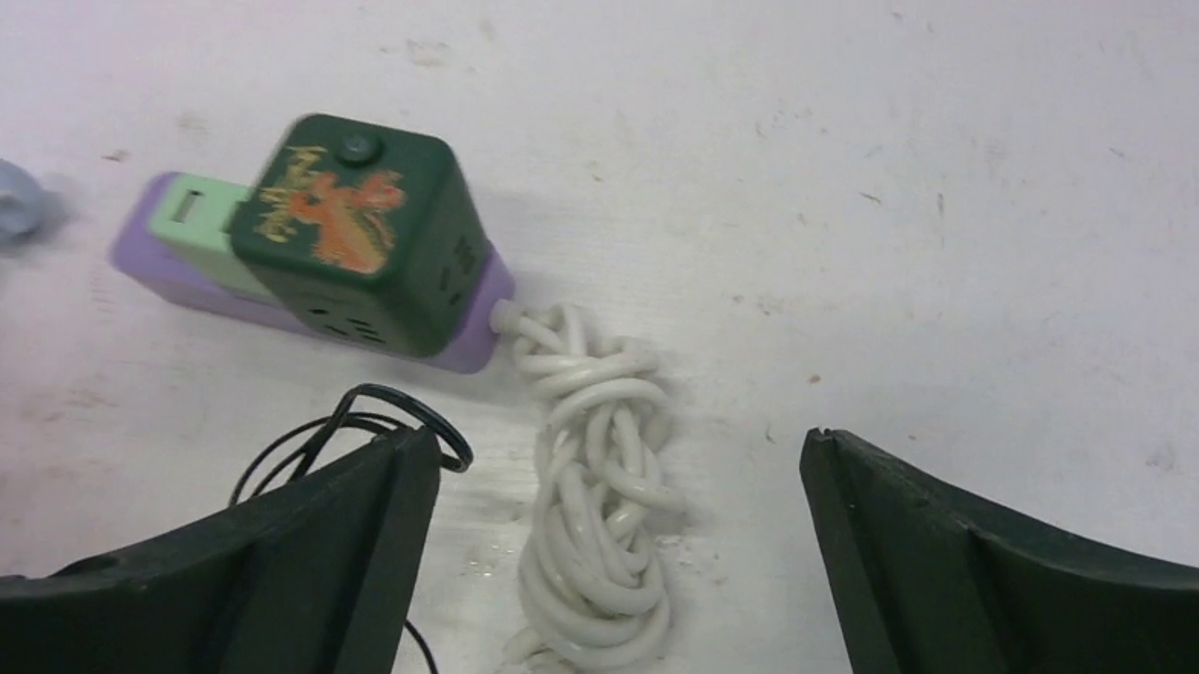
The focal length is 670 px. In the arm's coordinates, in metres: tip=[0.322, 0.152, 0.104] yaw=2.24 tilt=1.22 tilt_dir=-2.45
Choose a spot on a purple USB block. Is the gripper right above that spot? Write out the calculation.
Purple USB block: pixel (145, 259)
Spot straight below the gripper: (636, 495)
Offset right in the picture ≈ -0.198 m
Offset up in the picture ≈ 0.094 m
Picture right, in the arm's axes = (cos(yaw), sin(yaw)) = (cos(2.24), sin(2.24)) = (-0.620, 0.784)
Picture up, in the arm's axes = (-sin(yaw), cos(yaw)) = (-0.784, -0.620)
Move = offset right × picture right + offset up × picture up = -0.198 × (-0.620, 0.784) + 0.094 × (-0.784, -0.620) = (0.049, -0.214) m
Goal = tip + move = (0.322, 0.152) + (0.049, -0.214) = (0.371, -0.062) m
Distance to move = √(0.049² + (-0.214)²) = 0.220 m
Lined up (within 0.02 m)? 0.220 ≥ 0.02, so no
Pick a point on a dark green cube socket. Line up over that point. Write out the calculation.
Dark green cube socket: pixel (356, 234)
Spot straight below the gripper: (636, 495)
Offset right in the picture ≈ -0.079 m
Offset up in the picture ≈ 0.066 m
Picture right, in the arm's axes = (cos(yaw), sin(yaw)) = (cos(2.24), sin(2.24)) = (-0.620, 0.784)
Picture up, in the arm's axes = (-sin(yaw), cos(yaw)) = (-0.784, -0.620)
Move = offset right × picture right + offset up × picture up = -0.079 × (-0.620, 0.784) + 0.066 × (-0.784, -0.620) = (-0.003, -0.103) m
Goal = tip + move = (0.322, 0.152) + (-0.003, -0.103) = (0.319, 0.049) m
Distance to move = √((-0.003)² + (-0.103)²) = 0.103 m
Lined up already (within 0.02 m)? 0.103 ≥ 0.02, so no
